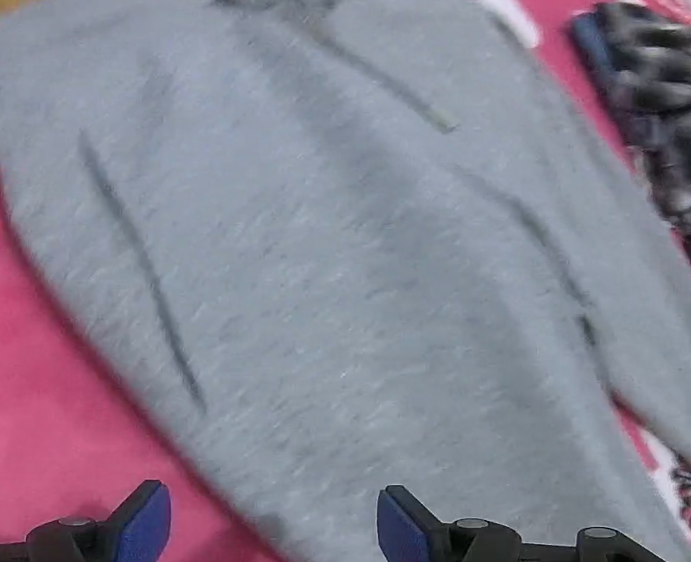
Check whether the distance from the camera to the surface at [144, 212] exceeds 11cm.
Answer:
yes
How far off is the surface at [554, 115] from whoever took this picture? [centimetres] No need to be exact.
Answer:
about 44cm
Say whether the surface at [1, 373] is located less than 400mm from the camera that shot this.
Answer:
yes
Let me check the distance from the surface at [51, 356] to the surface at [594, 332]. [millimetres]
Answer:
about 300mm
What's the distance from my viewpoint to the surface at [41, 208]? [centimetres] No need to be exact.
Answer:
about 18cm
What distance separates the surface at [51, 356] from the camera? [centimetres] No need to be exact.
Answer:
about 18cm
